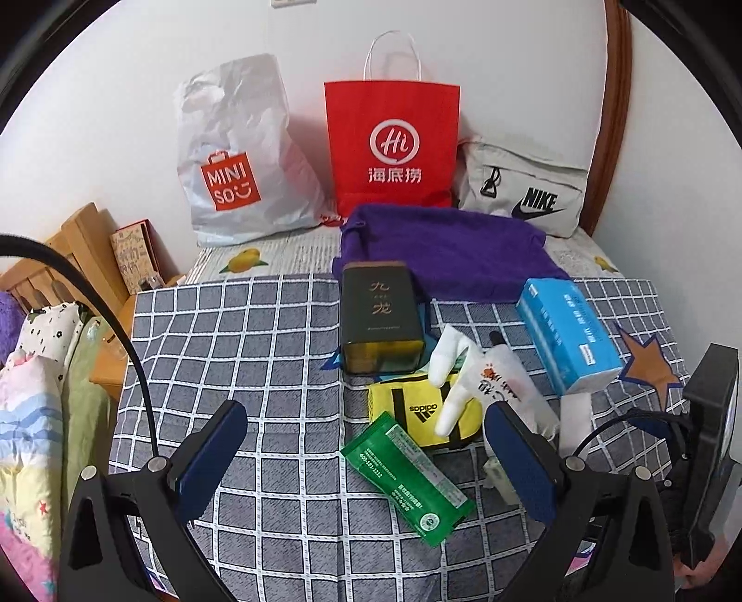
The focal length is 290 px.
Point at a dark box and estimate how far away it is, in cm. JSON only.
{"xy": [382, 339], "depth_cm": 26.1}
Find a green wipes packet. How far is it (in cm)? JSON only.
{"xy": [385, 454], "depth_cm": 22.5}
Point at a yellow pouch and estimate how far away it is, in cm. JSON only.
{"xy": [411, 400], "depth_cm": 26.2}
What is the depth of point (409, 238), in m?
0.47
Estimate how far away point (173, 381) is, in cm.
28.6
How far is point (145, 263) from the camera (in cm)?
62.7
